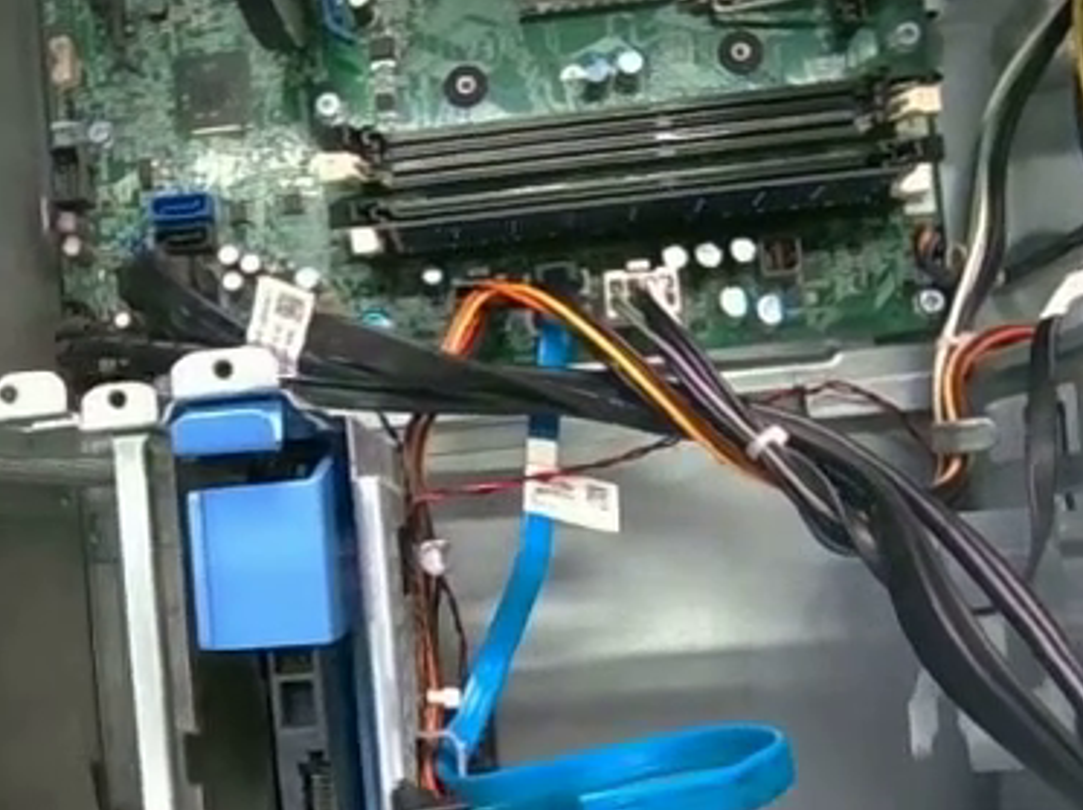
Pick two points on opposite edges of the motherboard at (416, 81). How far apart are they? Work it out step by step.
Real span ≈ 24.2 cm
Endpoints: (50, 81), (930, 81)
Span in pixels = 930 - 50 = 880 px
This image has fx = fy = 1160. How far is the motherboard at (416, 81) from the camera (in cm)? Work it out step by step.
Depth = focal length * real span / span in pixels = 1160 * 24.2 / 880 = 31.9 cm
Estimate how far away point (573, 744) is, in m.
0.338
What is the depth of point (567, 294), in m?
0.278
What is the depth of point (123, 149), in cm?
33.2
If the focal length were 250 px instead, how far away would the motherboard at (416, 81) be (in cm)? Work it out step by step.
Depth = focal length * real span / span in pixels = 250 * 24.2 / 880 = 6.9 cm
